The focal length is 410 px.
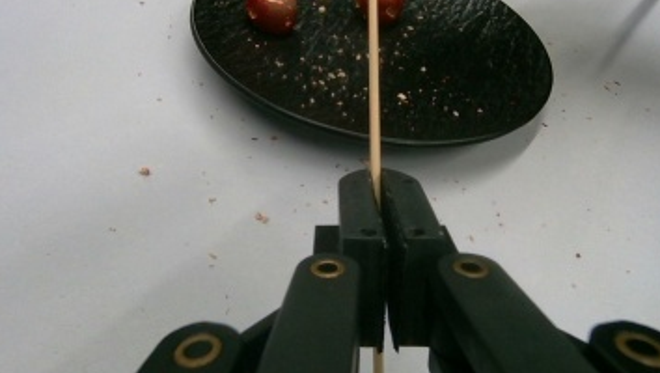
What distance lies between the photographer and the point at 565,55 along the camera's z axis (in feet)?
0.946

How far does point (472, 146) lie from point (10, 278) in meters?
0.203

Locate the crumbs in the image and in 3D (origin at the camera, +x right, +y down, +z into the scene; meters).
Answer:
(336, 73), at (0.004, -0.061, 0.218)

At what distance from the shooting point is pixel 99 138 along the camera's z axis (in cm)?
18.1

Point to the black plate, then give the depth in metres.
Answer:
(461, 69), 0.238 metres

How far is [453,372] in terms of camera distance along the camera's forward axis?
6.9cm

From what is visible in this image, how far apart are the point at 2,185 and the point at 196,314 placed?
3.81 inches

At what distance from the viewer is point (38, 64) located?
0.207m

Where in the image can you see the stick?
[371, 69]

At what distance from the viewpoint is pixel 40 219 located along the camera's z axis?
153 millimetres

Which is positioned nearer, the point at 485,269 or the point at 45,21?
the point at 485,269

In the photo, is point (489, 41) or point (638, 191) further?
point (489, 41)

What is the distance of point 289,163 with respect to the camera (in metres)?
0.186

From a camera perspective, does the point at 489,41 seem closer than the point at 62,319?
No

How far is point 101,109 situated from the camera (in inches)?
7.58

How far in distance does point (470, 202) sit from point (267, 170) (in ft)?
0.308

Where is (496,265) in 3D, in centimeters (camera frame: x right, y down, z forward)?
(3.0, 1.4, 7.1)

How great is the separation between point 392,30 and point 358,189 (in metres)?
0.193

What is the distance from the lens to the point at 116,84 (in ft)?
0.671

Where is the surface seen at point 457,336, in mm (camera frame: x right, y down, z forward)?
(20, 23, 63)
